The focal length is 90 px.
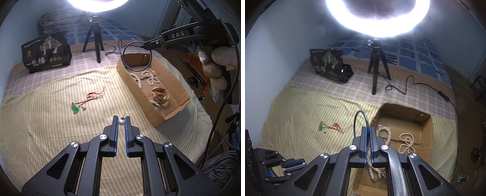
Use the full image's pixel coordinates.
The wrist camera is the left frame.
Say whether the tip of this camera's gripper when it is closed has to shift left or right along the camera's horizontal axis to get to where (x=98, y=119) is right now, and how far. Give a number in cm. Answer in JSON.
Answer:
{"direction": "left", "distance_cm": 5.8}

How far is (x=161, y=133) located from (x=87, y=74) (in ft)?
1.023

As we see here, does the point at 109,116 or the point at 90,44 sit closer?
the point at 109,116

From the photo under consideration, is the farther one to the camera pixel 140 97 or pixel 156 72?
pixel 156 72

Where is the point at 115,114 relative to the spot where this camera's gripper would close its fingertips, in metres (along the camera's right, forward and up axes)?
(-0.013, 0.122, -0.017)

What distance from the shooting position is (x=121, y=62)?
28.9cm

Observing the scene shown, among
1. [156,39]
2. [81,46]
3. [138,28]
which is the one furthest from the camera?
[138,28]

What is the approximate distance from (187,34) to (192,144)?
35.3 cm

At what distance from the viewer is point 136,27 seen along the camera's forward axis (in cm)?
151.6

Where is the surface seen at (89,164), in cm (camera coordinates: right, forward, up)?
(-1.9, 4.3, -4.3)

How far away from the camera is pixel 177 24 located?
120.9cm

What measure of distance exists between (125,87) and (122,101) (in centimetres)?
5.7

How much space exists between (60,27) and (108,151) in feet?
3.844

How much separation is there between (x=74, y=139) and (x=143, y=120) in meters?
0.194

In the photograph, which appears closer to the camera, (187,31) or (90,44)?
(187,31)

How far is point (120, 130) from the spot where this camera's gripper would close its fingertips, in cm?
11.3

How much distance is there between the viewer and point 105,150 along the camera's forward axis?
0.063 meters

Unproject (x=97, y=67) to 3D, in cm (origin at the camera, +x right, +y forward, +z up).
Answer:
(-9.1, 35.2, 11.0)

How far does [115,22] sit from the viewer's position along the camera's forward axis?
1015 millimetres

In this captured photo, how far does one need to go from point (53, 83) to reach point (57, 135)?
7.31 inches

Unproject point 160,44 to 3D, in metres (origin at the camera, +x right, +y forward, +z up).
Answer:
(0.071, 0.134, 0.088)

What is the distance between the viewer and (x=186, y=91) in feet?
0.906

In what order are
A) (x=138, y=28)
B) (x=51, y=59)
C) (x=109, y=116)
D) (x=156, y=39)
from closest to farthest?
1. (x=156, y=39)
2. (x=109, y=116)
3. (x=51, y=59)
4. (x=138, y=28)

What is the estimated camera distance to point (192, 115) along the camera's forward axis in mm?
294

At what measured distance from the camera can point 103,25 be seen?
2.719 ft

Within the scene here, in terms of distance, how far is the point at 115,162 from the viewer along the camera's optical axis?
17.9 cm

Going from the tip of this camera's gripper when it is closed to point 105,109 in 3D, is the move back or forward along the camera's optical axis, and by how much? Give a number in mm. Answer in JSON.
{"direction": "forward", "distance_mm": 124}
